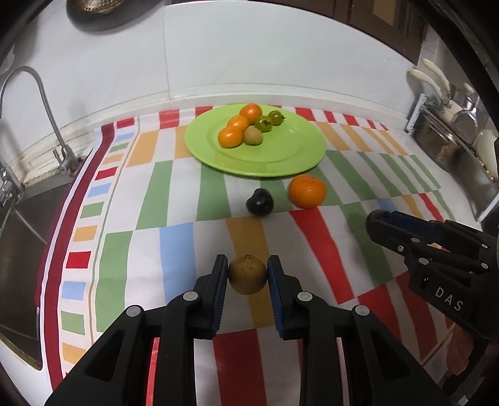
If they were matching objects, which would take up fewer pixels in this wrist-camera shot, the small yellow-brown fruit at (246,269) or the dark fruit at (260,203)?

the dark fruit

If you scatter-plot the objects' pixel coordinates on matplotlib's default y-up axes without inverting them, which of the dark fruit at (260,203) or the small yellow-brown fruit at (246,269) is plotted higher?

the small yellow-brown fruit

